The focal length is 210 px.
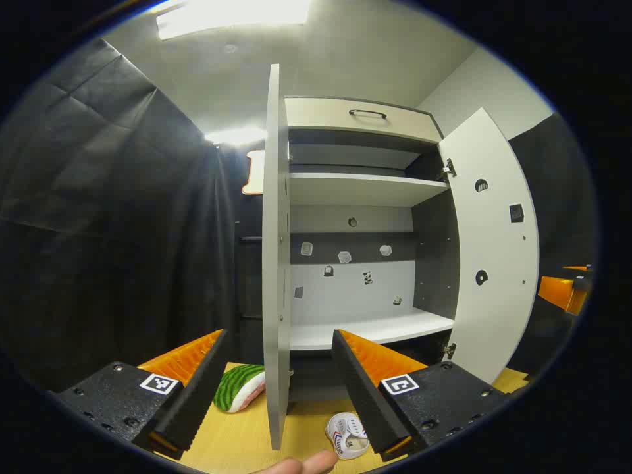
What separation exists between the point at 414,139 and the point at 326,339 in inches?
25.72

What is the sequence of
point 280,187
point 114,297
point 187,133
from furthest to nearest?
point 187,133 → point 114,297 → point 280,187

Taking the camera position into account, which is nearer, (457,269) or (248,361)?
(457,269)

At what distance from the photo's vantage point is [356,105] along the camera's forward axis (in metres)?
0.523

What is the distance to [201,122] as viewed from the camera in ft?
2.798

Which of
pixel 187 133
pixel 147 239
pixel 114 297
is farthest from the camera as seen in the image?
pixel 187 133

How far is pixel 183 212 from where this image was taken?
717 mm

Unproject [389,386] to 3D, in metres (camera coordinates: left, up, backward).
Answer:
(-0.037, -0.074, -0.067)

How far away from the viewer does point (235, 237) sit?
2.981 feet

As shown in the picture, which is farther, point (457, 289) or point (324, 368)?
point (324, 368)

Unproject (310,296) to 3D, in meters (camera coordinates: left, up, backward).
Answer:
(0.014, -0.213, -0.639)

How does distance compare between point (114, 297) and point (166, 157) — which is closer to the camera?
point (114, 297)

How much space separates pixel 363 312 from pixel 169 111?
1190 millimetres

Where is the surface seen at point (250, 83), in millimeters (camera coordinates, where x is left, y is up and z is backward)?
(245, 769, -656)

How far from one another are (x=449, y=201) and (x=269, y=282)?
0.559 m

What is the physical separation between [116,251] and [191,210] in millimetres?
447

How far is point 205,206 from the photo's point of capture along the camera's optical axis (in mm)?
877

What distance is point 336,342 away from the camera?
0.144 m

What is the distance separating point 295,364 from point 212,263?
0.608m

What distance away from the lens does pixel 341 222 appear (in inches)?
26.69

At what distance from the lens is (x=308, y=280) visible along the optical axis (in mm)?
644

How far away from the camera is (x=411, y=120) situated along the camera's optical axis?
20.54 inches

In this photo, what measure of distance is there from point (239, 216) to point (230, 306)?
0.478m
